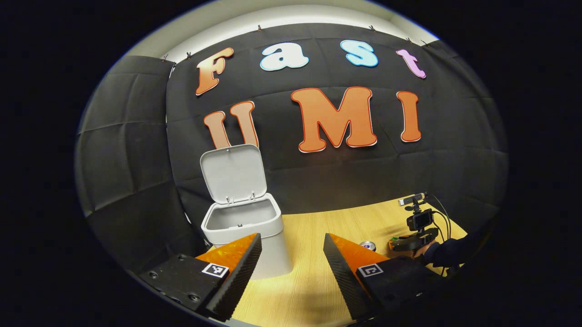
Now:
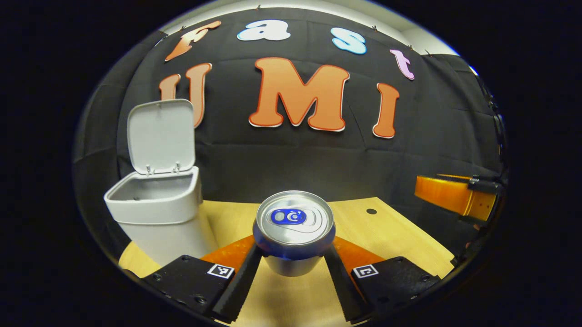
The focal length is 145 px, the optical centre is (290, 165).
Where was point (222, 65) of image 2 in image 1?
[260, 100]
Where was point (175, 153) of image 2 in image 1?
[249, 186]
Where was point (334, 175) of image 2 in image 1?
[375, 182]
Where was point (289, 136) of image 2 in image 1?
[333, 155]
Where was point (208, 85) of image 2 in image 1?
[256, 121]
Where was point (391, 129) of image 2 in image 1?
[417, 132]
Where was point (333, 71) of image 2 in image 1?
[357, 91]
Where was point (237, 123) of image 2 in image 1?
[288, 150]
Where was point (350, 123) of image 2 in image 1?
[380, 135]
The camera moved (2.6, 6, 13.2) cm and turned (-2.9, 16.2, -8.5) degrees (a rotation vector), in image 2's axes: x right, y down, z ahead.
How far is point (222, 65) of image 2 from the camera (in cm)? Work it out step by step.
Same point in image 1: (260, 100)
Lens distortion: too large to triangulate
Estimated depth ≈ 40.5 cm
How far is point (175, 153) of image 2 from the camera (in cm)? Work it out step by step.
Same point in image 1: (249, 186)
Lens distortion: too large to triangulate
Estimated depth ≈ 29.9 cm
